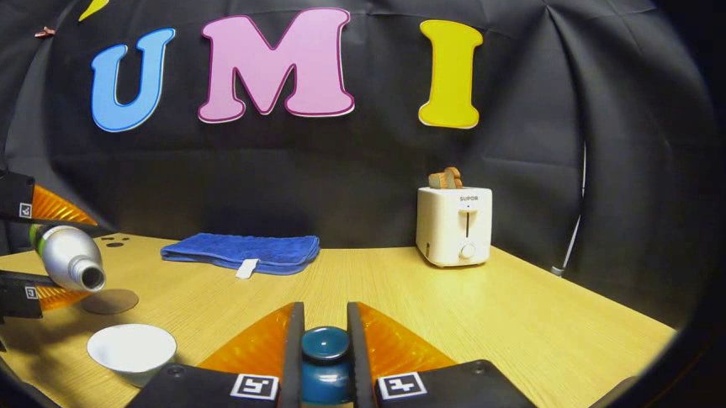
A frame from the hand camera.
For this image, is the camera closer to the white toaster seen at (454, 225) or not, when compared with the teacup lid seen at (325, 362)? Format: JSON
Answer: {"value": false}
